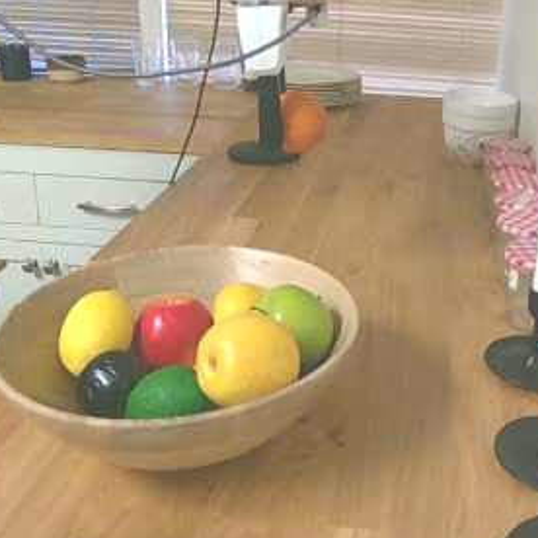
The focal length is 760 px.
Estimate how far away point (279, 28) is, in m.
0.807
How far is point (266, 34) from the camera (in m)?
0.806
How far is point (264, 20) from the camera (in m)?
0.805
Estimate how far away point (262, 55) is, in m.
0.811
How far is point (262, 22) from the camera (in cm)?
80.5
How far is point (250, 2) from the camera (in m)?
0.812
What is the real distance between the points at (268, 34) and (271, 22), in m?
0.013
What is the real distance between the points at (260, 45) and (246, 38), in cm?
1.6
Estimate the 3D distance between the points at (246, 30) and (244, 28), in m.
0.003
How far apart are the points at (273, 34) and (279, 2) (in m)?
0.035
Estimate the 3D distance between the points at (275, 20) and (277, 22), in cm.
0.3
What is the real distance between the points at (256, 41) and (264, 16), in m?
0.028
